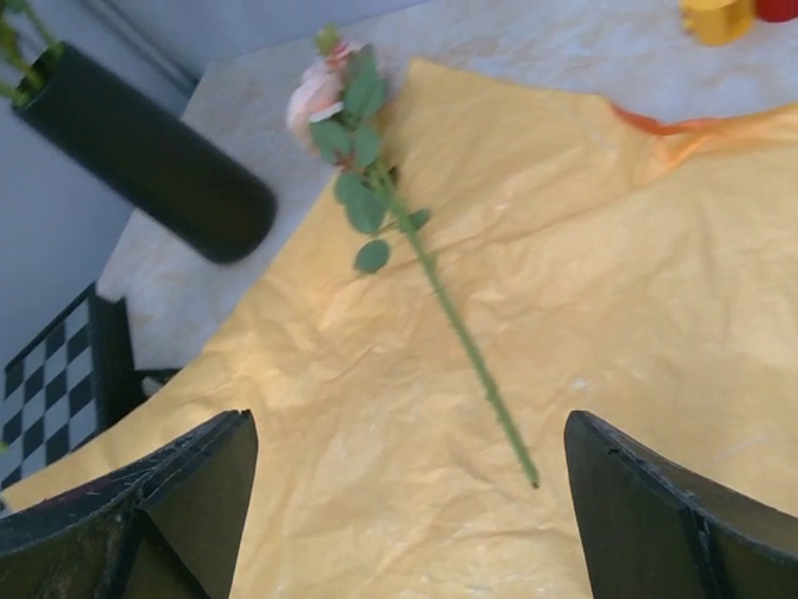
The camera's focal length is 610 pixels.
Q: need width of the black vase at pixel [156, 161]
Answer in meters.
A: 0.079 meters
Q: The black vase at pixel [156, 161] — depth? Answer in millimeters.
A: 498 millimeters
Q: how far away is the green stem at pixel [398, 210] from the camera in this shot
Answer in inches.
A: 18.9 inches
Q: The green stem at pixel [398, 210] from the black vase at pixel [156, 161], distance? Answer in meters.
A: 0.207 meters
